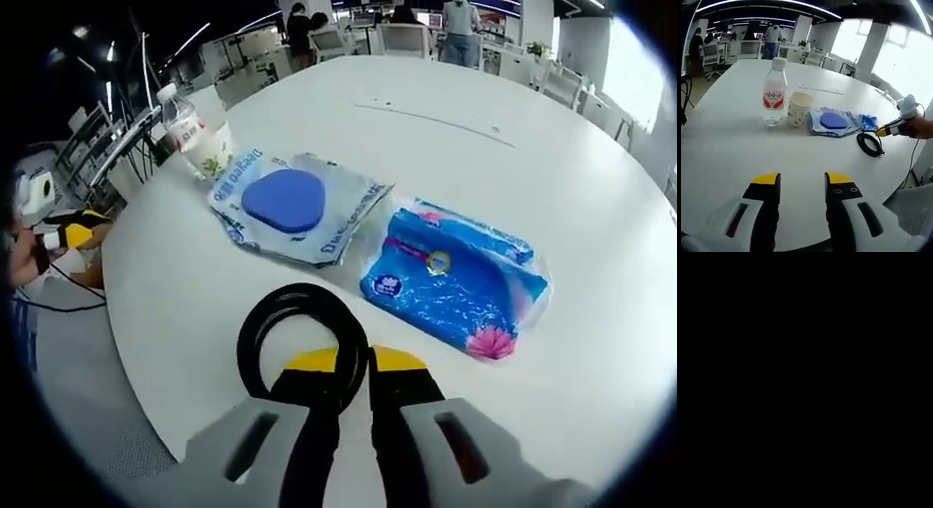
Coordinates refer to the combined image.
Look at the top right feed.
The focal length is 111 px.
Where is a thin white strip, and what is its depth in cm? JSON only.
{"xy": [820, 88], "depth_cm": 59.6}
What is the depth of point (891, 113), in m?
0.735
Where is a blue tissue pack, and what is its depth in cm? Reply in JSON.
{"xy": [869, 122], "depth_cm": 41.5}
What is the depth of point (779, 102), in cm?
24.6
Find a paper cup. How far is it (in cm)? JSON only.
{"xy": [800, 107], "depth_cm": 26.2}
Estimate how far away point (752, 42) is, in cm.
137.2
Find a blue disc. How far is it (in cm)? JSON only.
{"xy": [834, 121], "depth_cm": 36.3}
